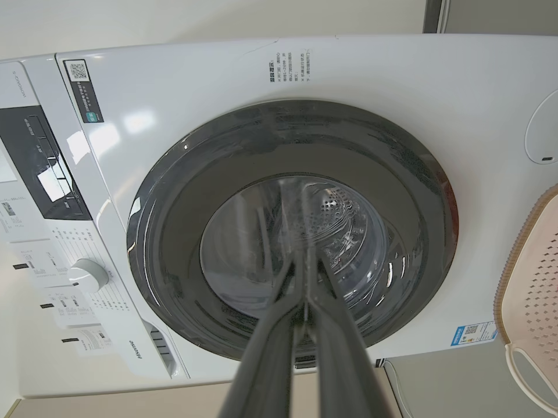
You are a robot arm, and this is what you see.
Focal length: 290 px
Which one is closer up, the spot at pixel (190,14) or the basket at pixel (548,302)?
the basket at pixel (548,302)
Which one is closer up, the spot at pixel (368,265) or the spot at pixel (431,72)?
the spot at pixel (431,72)
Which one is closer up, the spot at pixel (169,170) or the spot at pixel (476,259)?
the spot at pixel (169,170)
